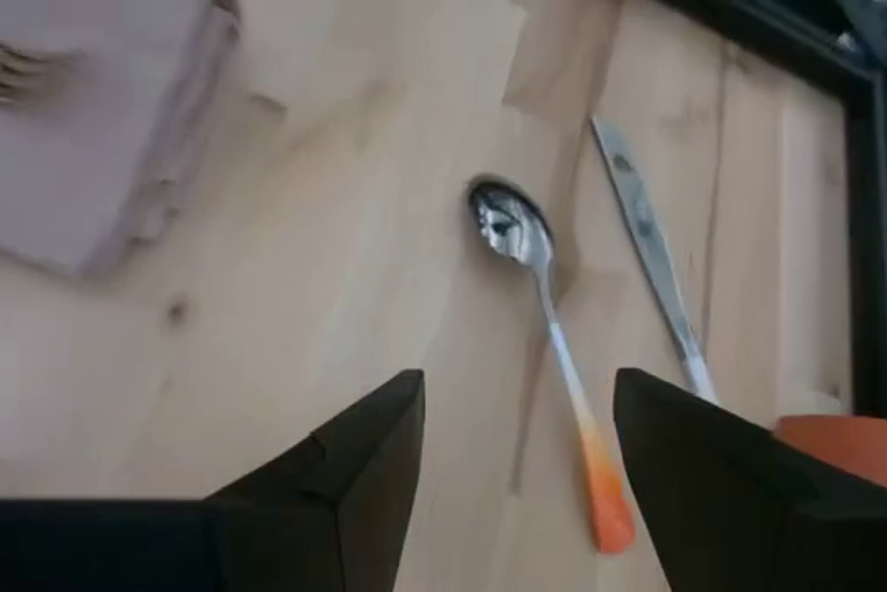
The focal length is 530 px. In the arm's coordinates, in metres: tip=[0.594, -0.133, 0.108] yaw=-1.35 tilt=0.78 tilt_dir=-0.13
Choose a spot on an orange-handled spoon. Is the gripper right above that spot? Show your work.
Orange-handled spoon: at (570, 375)
Spot straight below the gripper: (405, 440)
Offset right in the picture ≈ 0.069 m
Offset up in the picture ≈ 0.030 m
Picture right, in the arm's axes = (cos(yaw), sin(yaw)) = (cos(-1.35), sin(-1.35)) = (0.219, -0.976)
Picture up, in the arm's axes = (-sin(yaw), cos(yaw)) = (0.976, 0.219)
Move = offset right × picture right + offset up × picture up = 0.069 × (0.219, -0.976) + 0.030 × (0.976, 0.219) = (0.044, -0.061) m
New position = tip + move = (0.594, -0.133) + (0.044, -0.061) = (0.638, -0.194) m
Distance to move = √(0.044² + (-0.061)²) = 0.075 m
Lined up (within 0.02 m)? 0.075 ≥ 0.02, so no
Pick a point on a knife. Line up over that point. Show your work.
Knife: at (652, 255)
Spot straight below the gripper: (405, 440)
Offset right in the picture ≈ 0.118 m
Offset up in the picture ≈ 0.093 m
Picture right, in the arm's axes = (cos(yaw), sin(yaw)) = (cos(-1.35), sin(-1.35)) = (0.219, -0.976)
Picture up, in the arm's axes = (-sin(yaw), cos(yaw)) = (0.976, 0.219)
Move = offset right × picture right + offset up × picture up = 0.118 × (0.219, -0.976) + 0.093 × (0.976, 0.219) = (0.117, -0.095) m
New position = tip + move = (0.594, -0.133) + (0.117, -0.095) = (0.711, -0.228) m
Distance to move = √(0.117² + (-0.095)²) = 0.151 m
Lined up before moving (within 0.02 m)? 0.151 ≥ 0.02, so no
